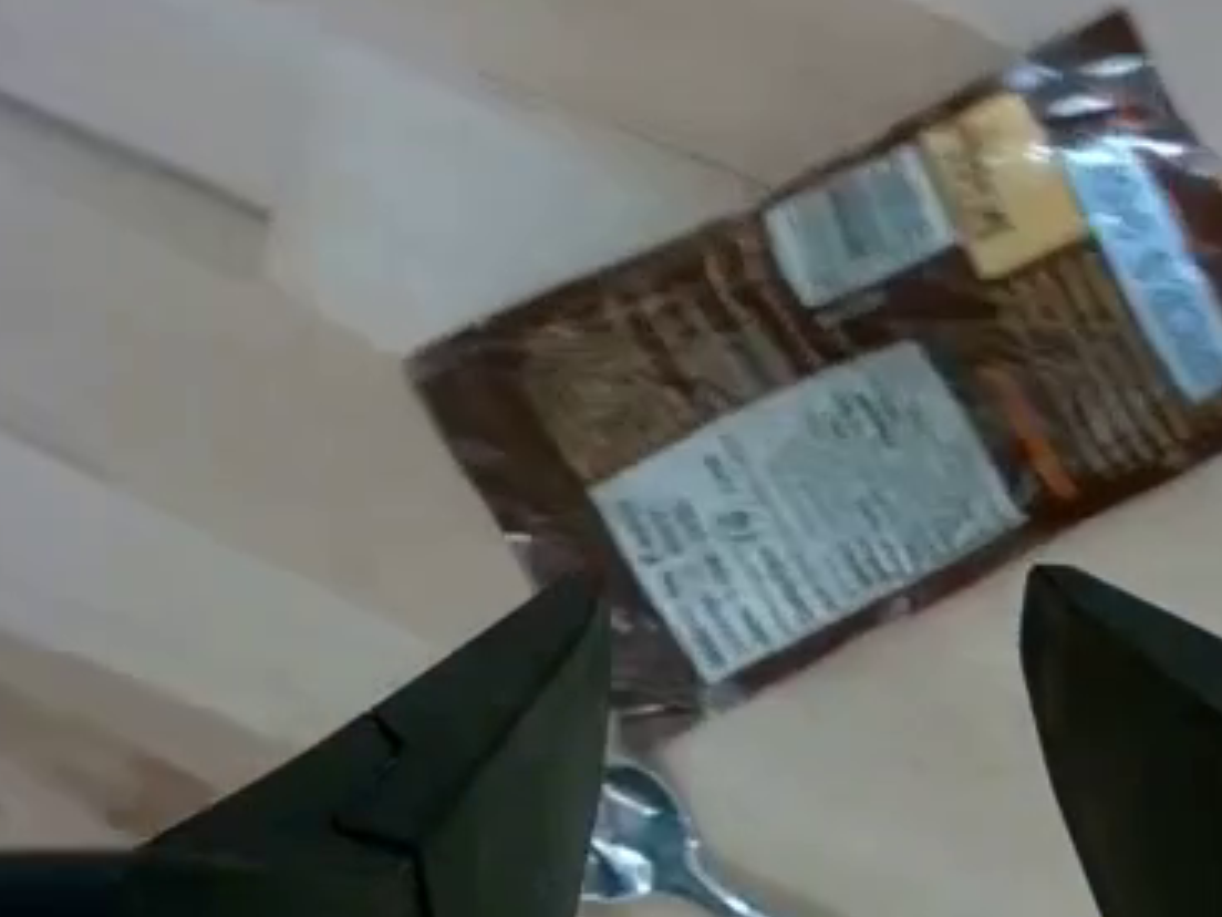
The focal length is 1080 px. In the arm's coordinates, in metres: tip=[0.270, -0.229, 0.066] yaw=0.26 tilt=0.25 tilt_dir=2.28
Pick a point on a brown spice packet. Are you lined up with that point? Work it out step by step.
Brown spice packet: pixel (815, 407)
Spot straight below the gripper: (851, 501)
Error right in the image ≈ -0.006 m
Error up in the image ≈ 0.016 m
Image right, in the arm's axes = (cos(yaw), sin(yaw)) = (cos(0.26), sin(0.26)) = (0.966, 0.257)
Image up, in the arm's axes = (-sin(yaw), cos(yaw)) = (-0.257, 0.966)
Move = error right · image right + error up · image up = -0.006 · (0.966, 0.257) + 0.016 · (-0.257, 0.966) = (-0.010, 0.014) m
New position = tip + move = (0.270, -0.229) + (-0.010, 0.014) = (0.260, -0.215) m
Distance to move = √((-0.010)² + 0.014²) = 0.017 m
Lined up (within 0.02 m)? 0.017 < 0.02, so yes
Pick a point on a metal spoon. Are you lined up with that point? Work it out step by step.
Metal spoon: pixel (645, 845)
Spot straight below the gripper: (851, 501)
Error right in the image ≈ -0.036 m
Error up in the image ≈ -0.066 m
Image right, in the arm's axes = (cos(yaw), sin(yaw)) = (cos(0.26), sin(0.26)) = (0.966, 0.257)
Image up, in the arm's axes = (-sin(yaw), cos(yaw)) = (-0.257, 0.966)
Move = error right · image right + error up · image up = -0.036 · (0.966, 0.257) + (-0.066) · (-0.257, 0.966) = (-0.018, -0.073) m
New position = tip + move = (0.270, -0.229) + (-0.018, -0.073) = (0.252, -0.302) m
Distance to move = √((-0.018)² + (-0.073)²) = 0.075 m
Lined up (within 0.02 m)? 0.075 ≥ 0.02, so no
